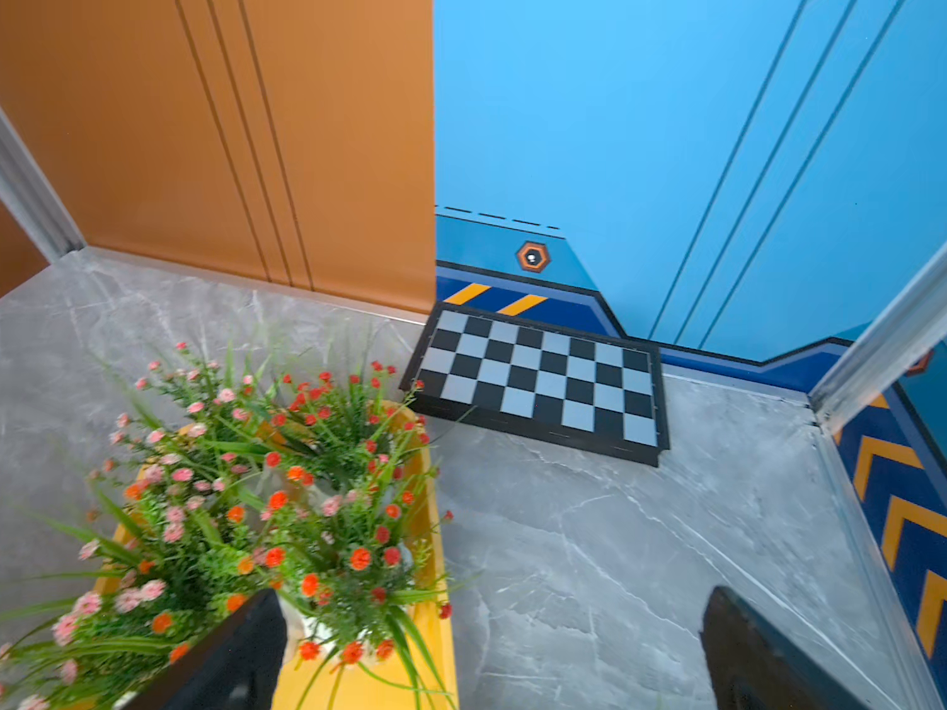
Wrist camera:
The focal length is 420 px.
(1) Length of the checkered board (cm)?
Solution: 31.2 cm.
